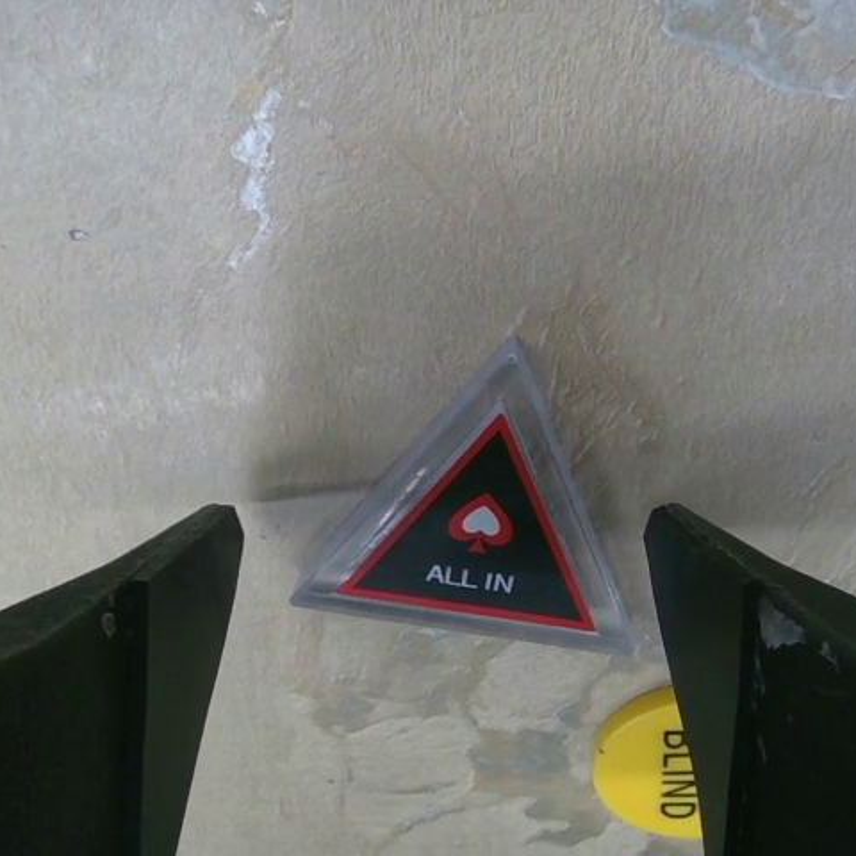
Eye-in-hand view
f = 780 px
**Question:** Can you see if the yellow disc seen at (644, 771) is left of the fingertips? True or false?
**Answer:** False.

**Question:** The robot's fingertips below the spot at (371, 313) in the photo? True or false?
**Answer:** True.

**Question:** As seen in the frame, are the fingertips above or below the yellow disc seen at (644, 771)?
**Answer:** Above.

